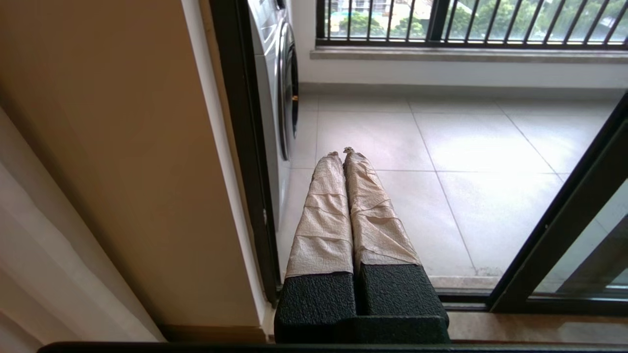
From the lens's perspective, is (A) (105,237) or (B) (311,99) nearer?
(A) (105,237)

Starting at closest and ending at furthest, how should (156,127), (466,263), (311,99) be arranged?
(156,127), (466,263), (311,99)

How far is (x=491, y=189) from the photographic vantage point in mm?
1583

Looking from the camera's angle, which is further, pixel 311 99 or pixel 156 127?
pixel 311 99

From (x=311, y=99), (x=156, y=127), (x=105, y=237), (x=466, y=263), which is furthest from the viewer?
(x=311, y=99)

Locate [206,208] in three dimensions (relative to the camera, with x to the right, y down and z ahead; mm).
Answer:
(-215, 53, 641)

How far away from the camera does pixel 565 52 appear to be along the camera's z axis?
2.273m

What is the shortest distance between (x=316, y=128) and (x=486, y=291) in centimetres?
123.9

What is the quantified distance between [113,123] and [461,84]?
7.983ft

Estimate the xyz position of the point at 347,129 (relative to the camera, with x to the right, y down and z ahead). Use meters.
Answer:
(0.202, -0.322, 1.928)

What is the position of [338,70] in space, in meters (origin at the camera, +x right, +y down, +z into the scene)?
(0.187, -0.833, 2.372)

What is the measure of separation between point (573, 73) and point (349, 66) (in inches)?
63.00

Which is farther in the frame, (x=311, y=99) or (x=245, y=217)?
(x=311, y=99)

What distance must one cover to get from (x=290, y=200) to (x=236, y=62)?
98.6cm

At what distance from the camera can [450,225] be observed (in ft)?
4.536

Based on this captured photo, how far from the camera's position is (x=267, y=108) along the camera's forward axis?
94.5cm

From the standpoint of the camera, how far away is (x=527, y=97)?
225.1 centimetres

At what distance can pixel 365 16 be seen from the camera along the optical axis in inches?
95.34

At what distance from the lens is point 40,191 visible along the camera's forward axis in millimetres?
579

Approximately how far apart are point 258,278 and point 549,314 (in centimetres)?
98.3

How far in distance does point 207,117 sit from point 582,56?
2750mm

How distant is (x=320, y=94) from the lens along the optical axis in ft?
7.386

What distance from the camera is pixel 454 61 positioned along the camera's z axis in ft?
7.432
